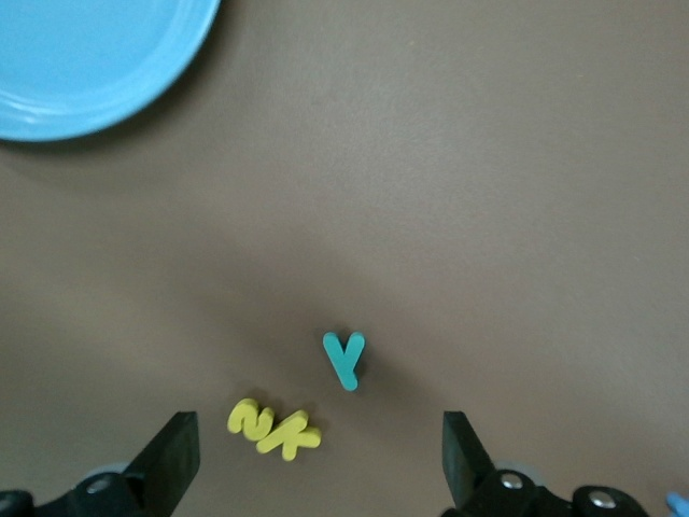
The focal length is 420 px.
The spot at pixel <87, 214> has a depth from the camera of 23 cm.
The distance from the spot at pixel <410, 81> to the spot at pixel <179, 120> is 13 cm.
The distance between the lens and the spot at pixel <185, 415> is 14 cm.
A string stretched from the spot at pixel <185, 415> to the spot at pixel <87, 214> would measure 15 cm.
